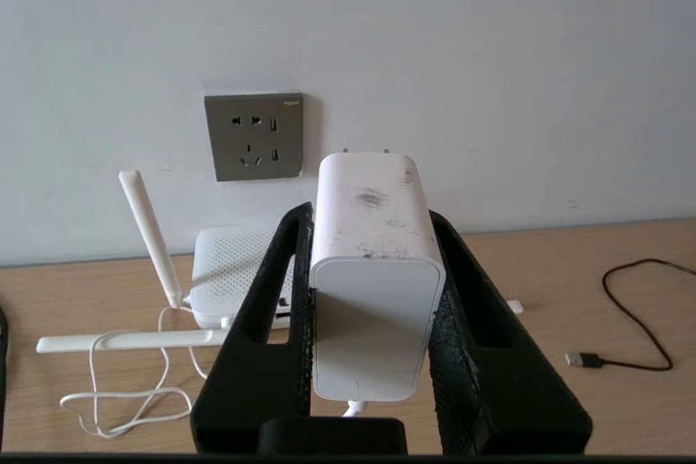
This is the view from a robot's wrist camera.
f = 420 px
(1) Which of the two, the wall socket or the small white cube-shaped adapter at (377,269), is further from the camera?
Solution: wall socket
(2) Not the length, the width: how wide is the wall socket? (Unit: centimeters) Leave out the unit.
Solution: 8
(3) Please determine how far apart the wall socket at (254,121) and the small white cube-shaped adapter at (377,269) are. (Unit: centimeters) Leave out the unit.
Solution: 31
